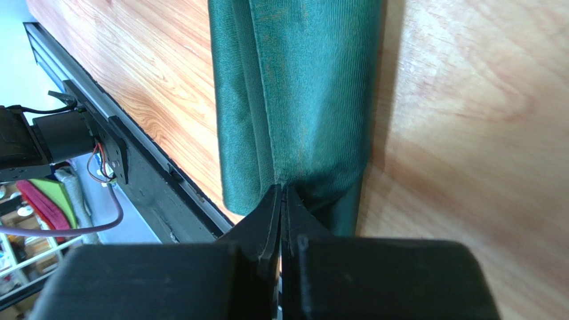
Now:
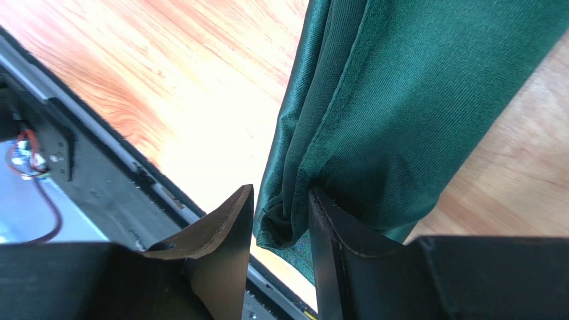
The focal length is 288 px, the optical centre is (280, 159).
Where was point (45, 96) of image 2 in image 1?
[108, 115]
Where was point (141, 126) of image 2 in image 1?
[160, 127]
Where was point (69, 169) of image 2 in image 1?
[125, 173]
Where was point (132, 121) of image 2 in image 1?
[155, 124]
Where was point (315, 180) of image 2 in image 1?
moved
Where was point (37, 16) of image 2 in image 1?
[97, 52]
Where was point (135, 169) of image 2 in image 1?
[168, 168]
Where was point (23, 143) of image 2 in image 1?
[98, 155]
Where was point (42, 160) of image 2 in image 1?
[111, 168]
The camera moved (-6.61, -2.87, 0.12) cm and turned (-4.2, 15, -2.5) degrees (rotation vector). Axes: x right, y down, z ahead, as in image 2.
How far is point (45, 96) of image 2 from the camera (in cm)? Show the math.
Match in image 1: (108, 115)
Lens distortion: small
Without the rotation = (108, 115) rotated by (4.2, -15, 2.5) degrees = (-18, 69)
Disparity in x = -18 - 45 = -63 px
Pixels from centre = -18 - 280 = -298 px
Depth = (focal length * move right - pixels from centre * move ahead) / disparity = (288 * (-6.61) - (-298) * 0.12) / (-63) = (-1903.68 - (-35.76)) / (-63) = -1867.92 / (-63) = 29.6 cm
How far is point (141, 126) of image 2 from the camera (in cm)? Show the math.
Match in image 1: (160, 127)
Lens distortion: small
Without the rotation = (160, 127) rotated by (4.2, -15, 2.5) degrees = (58, 90)
Disparity in x = 58 - 141 = -83 px
Pixels from centre = 58 - 280 = -222 px
Depth = (focal length * move right - pixels from centre * move ahead) / disparity = (288 * (-6.61) - (-222) * 0.12) / (-83) = (-1903.68 - (-26.64)) / (-83) = -1877.04 / (-83) = 22.6 cm
